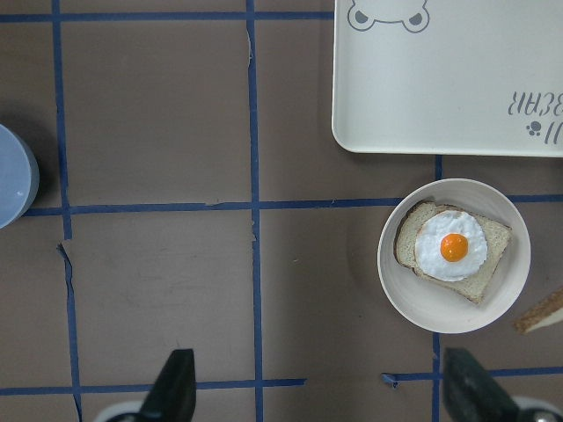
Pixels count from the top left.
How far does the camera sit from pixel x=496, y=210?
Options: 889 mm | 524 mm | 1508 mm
524 mm

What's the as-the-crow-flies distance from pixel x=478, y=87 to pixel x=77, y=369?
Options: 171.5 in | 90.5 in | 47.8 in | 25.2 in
25.2 in

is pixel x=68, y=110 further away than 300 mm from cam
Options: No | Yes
Yes

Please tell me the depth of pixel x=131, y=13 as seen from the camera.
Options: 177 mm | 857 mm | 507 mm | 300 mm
507 mm

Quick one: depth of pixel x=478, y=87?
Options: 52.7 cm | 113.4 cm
52.7 cm

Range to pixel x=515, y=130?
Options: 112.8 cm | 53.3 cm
53.3 cm

